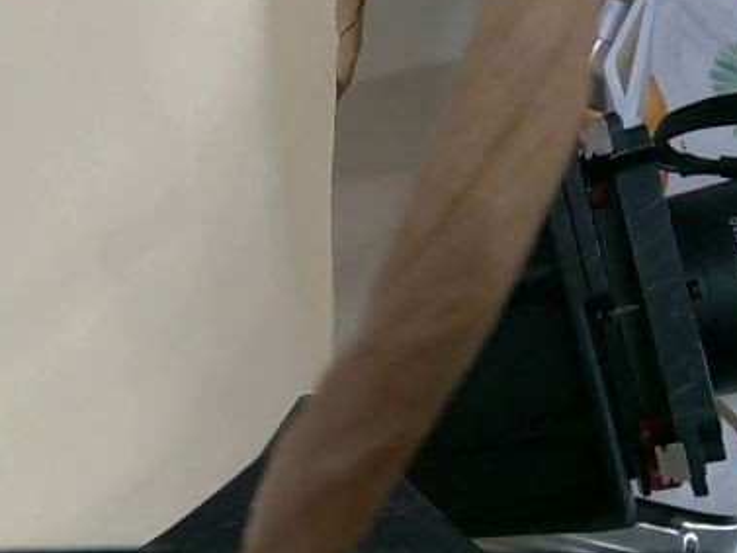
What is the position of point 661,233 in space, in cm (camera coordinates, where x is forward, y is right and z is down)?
(17.9, 6.8, -1.0)

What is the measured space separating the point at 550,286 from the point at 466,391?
0.03 m

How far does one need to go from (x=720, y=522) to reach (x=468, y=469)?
0.07m

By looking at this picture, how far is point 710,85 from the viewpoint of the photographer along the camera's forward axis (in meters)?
0.42

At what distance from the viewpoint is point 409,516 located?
0.09 m

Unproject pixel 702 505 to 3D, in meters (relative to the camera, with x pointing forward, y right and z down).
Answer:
(0.329, 0.147, 0.101)

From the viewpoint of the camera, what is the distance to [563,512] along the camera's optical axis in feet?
0.58

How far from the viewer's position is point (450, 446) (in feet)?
0.62

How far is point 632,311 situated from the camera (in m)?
0.18

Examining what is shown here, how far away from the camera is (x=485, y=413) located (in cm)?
18.7

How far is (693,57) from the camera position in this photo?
1.399 feet

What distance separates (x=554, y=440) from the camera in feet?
0.59

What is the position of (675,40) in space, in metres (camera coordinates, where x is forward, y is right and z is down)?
(0.430, 0.169, -0.130)

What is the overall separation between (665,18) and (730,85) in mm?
52

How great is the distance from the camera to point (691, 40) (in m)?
0.43
